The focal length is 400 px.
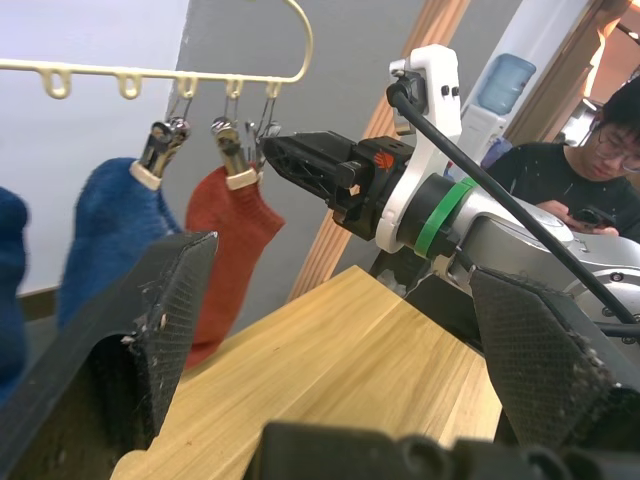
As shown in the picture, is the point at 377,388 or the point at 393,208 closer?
the point at 393,208

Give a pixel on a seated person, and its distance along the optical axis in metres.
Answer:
(600, 170), 0.904 metres

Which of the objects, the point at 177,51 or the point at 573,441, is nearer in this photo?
the point at 573,441

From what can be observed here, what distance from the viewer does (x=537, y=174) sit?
37.97 inches

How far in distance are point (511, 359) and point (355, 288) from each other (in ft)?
1.692

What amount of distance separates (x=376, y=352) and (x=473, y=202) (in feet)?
1.062

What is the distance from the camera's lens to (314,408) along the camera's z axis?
0.399m

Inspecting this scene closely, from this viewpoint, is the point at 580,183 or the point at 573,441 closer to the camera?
the point at 573,441

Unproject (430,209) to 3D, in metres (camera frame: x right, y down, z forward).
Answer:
(0.061, -0.016, 0.212)

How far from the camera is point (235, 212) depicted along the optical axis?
24.9 cm

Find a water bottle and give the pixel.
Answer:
(506, 84)

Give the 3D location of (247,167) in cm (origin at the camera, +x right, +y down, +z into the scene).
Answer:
(-4.0, -4.1, 22.9)

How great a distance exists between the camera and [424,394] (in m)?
0.448

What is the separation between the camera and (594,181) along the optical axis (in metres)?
0.925

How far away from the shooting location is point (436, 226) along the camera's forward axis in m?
0.209

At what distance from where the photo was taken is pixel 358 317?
21.21 inches

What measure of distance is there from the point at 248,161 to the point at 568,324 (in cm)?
19.3

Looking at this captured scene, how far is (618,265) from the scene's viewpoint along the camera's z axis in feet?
0.594
